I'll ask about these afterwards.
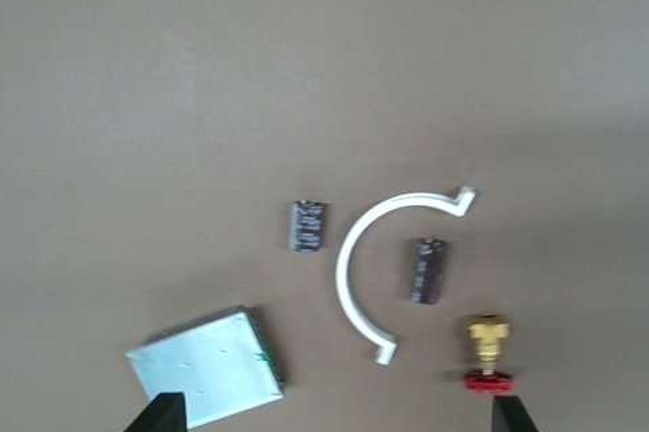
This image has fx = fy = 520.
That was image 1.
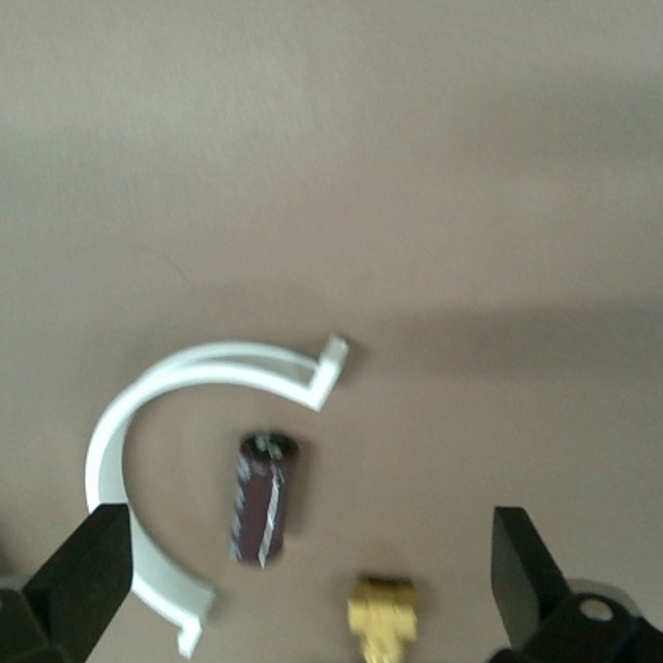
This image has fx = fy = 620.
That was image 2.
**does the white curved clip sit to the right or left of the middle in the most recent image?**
Left.

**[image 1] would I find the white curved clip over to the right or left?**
Right.

